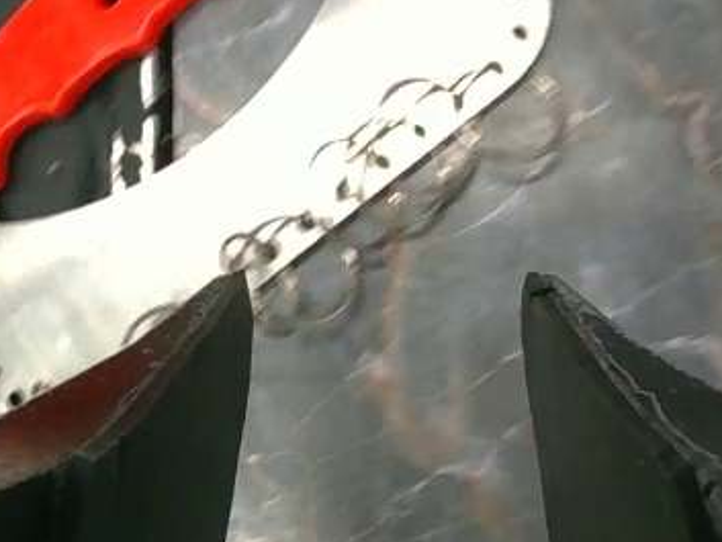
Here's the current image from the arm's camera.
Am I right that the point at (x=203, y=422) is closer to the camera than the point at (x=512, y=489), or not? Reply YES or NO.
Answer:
YES
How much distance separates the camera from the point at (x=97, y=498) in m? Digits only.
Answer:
0.08
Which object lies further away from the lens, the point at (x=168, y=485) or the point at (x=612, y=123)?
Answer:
point at (x=612, y=123)
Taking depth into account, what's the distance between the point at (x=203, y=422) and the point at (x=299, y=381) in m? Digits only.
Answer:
0.07
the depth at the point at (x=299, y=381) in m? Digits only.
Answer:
0.19
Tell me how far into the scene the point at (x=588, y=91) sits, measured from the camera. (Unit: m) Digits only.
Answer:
0.17
